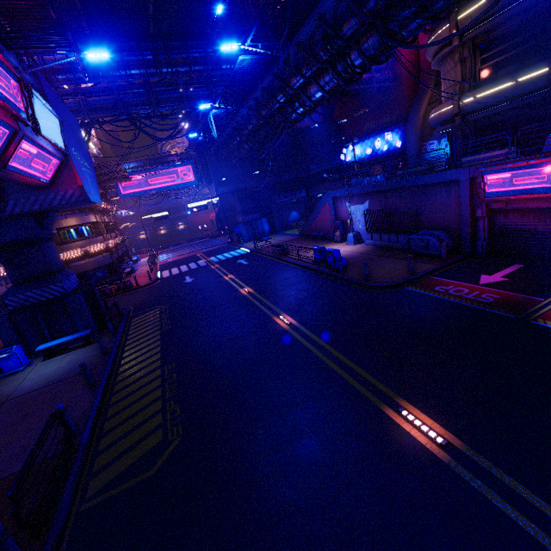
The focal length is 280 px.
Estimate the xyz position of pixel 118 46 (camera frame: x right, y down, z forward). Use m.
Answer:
(-11.69, -17.07, 20.50)

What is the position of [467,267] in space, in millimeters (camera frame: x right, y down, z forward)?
(9963, -425, 14328)

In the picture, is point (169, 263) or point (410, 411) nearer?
point (410, 411)

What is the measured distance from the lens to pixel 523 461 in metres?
5.18

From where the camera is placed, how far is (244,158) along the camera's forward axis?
3272cm

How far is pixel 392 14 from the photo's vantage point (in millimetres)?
10477

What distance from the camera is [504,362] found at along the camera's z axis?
762 centimetres

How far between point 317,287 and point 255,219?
82.9 feet

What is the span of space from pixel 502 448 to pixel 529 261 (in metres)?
11.8

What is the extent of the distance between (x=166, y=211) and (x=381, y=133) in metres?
38.6

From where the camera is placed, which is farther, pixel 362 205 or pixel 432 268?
pixel 362 205

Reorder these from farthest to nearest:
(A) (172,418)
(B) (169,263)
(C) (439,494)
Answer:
(B) (169,263), (A) (172,418), (C) (439,494)

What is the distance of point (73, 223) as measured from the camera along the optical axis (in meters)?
27.8

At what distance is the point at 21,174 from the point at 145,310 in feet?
35.8

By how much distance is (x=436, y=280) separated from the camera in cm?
1364

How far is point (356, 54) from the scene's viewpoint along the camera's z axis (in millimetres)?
12836

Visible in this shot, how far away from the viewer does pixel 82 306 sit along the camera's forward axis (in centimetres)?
1549

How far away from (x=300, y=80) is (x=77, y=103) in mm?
16622

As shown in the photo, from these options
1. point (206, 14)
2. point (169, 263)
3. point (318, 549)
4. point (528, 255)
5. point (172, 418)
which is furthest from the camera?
point (169, 263)

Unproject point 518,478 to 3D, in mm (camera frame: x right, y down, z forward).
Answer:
(4369, 3642, 4949)

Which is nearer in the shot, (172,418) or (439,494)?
(439,494)

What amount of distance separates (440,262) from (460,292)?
3.86 meters

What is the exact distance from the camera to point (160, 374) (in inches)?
431
